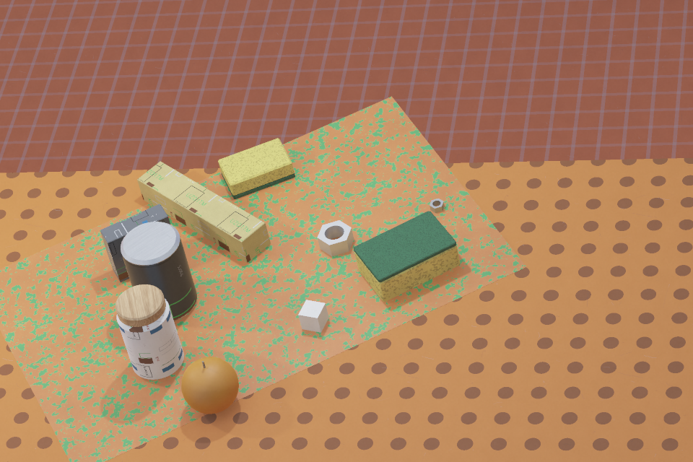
Prompt: What's the distance to the jar near (x=149, y=332) from the camera position?
Response: 3.03m

Prompt: At what distance from the camera does the nut near (x=333, y=232) appear?
Response: 3.21m

Prompt: Between pixel (x=232, y=141) and pixel (x=327, y=157), what's the distance?
Response: 1.24m

Prompt: Please report the distance between the lens and the can near (x=160, y=264).
Response: 3.09m

Prompt: I'd like the distance from the camera to the sponge near (x=256, y=168).
Response: 3.30m

Prompt: Camera-to-pixel (x=157, y=339) range?
Response: 3.05m

